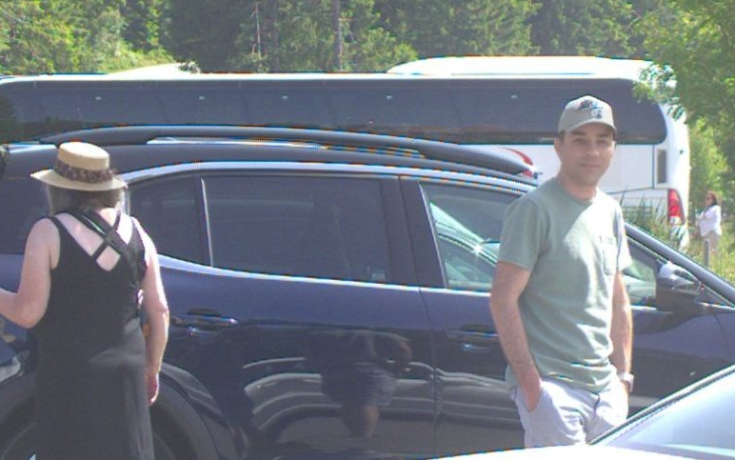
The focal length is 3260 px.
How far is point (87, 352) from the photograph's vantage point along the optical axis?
34.5 feet

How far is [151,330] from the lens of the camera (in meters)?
10.6

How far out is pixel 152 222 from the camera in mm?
10658

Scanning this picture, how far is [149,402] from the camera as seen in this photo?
34.6 ft

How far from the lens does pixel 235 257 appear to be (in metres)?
11.5

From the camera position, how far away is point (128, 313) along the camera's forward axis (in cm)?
1052
